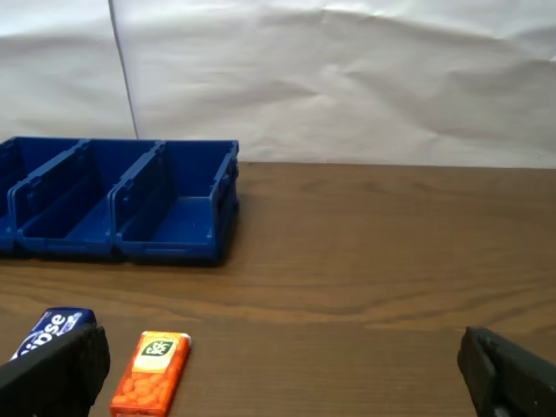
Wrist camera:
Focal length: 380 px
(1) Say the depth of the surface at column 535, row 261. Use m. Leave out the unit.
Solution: 0.388
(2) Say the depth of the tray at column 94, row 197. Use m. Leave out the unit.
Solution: 0.490
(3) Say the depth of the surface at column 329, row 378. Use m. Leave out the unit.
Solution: 0.275
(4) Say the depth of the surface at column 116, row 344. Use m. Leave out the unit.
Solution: 0.306
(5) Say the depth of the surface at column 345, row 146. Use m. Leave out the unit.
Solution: 0.595
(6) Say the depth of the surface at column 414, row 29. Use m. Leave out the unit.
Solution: 0.505
